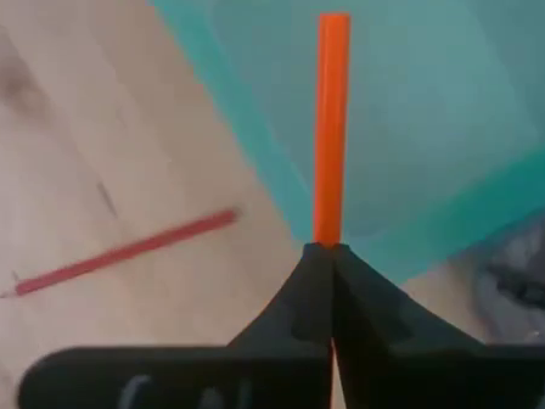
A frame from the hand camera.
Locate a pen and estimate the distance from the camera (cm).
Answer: (330, 121), 10 centimeters
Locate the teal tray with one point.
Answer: (485, 96)
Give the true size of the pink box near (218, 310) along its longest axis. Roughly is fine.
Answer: I can't answer that: there isn't a pink box in the photo.
